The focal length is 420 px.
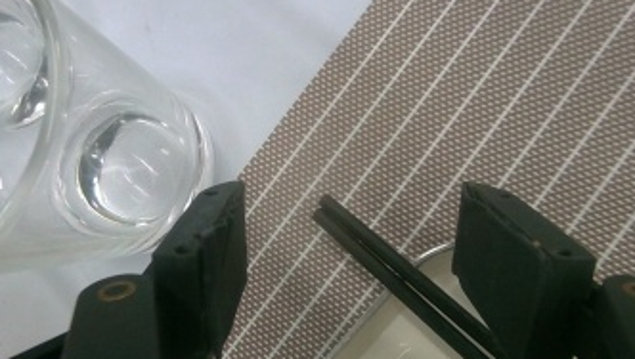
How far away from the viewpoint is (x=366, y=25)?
0.156 meters

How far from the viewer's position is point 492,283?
85 millimetres

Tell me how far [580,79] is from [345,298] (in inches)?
4.30

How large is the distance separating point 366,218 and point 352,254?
0.044ft

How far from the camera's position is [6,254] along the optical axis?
0.167 metres

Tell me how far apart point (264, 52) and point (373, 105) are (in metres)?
0.048

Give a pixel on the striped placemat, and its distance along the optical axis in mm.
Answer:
[528, 96], 143 mm

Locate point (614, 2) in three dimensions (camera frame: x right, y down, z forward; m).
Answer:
(0.101, -0.060, 0.142)

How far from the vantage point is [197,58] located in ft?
0.545

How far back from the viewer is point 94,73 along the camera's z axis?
0.172 meters

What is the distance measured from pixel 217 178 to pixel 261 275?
0.040m

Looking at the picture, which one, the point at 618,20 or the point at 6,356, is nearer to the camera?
the point at 618,20

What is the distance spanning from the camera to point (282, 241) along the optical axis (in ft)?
0.492

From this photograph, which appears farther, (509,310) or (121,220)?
(121,220)

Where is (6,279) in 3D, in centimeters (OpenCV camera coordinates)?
(-12.8, 4.1, 16.7)

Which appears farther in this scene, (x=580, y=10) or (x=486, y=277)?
(x=580, y=10)

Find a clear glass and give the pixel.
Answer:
[123, 161]

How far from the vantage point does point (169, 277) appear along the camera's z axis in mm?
69

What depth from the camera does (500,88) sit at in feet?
0.474
